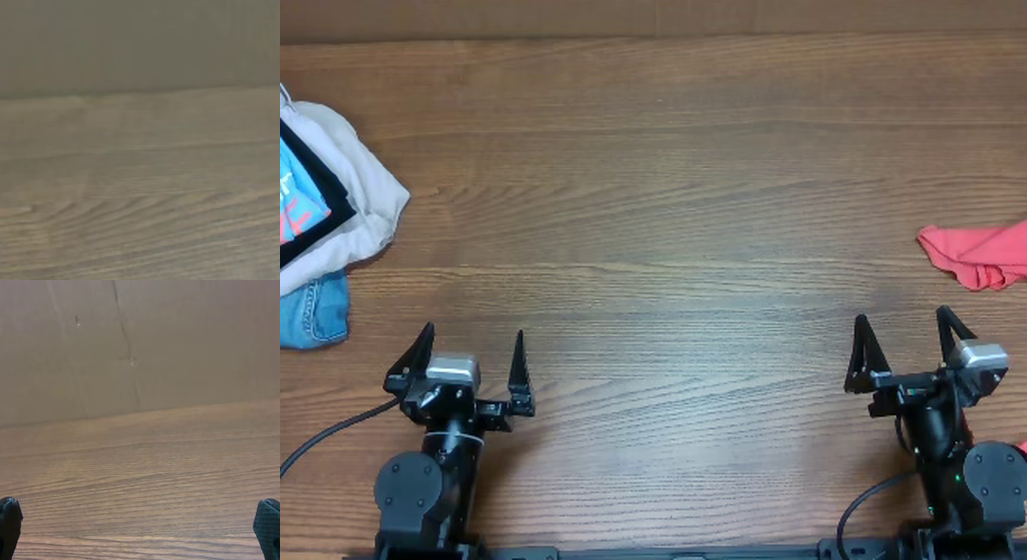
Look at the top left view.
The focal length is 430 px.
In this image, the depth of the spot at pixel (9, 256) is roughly 34.7 cm.
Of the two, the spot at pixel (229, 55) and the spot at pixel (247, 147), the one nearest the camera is the spot at pixel (247, 147).
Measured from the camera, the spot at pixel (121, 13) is 57.1 cm away.
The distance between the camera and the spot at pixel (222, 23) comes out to 57.8 cm.
